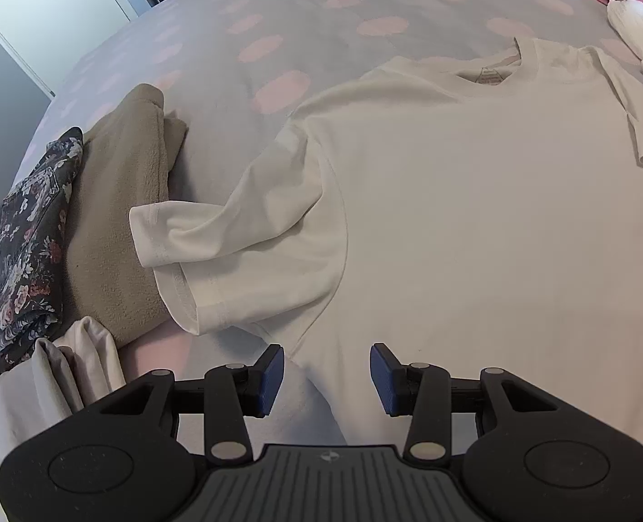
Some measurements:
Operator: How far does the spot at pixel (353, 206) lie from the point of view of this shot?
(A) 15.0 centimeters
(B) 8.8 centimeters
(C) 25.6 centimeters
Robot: (C) 25.6 centimeters
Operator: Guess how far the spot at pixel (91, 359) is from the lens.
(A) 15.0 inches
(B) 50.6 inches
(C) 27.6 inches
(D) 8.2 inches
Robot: (D) 8.2 inches
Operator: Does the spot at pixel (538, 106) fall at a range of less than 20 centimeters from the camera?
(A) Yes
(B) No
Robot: (B) No
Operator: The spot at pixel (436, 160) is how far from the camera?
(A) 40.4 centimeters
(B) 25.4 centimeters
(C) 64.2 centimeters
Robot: (B) 25.4 centimeters
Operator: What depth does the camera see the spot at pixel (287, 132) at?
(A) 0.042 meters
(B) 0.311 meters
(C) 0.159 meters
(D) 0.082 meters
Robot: (B) 0.311 meters
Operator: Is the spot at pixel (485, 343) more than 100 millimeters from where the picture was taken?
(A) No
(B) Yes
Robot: (B) Yes
